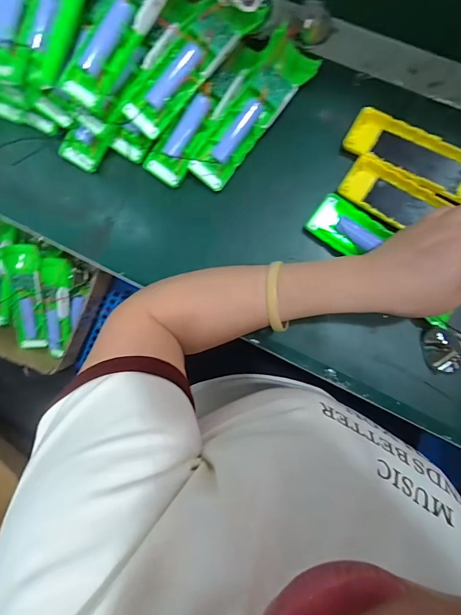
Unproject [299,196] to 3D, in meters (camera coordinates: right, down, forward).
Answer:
(0.072, -0.116, 0.383)

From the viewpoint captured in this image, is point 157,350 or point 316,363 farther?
point 316,363

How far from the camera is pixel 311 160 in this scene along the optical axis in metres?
0.381

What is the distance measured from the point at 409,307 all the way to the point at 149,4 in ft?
1.113

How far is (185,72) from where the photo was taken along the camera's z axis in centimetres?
34.8

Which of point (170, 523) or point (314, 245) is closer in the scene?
point (170, 523)

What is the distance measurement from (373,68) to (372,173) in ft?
0.369

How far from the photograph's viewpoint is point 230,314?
0.302m

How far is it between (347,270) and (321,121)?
185 millimetres

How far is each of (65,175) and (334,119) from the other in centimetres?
30.6

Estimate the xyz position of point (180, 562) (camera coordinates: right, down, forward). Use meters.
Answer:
(-0.020, 0.101, 0.144)

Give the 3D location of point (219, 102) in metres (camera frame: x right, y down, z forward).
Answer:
(-0.012, -0.206, 0.367)

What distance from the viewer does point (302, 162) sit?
1.258 ft

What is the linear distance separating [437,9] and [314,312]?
56.2 centimetres

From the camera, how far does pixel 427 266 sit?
0.874 ft

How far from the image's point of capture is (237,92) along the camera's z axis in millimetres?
367

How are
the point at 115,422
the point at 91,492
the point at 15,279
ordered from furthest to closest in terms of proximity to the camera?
the point at 15,279 > the point at 115,422 > the point at 91,492

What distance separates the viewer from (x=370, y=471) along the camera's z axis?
24.4 centimetres

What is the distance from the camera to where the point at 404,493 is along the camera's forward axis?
24.5 centimetres

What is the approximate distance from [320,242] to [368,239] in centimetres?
4.9

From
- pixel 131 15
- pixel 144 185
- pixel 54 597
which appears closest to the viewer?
pixel 54 597

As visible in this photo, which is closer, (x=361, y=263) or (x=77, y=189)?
(x=361, y=263)

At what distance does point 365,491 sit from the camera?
9.15 inches
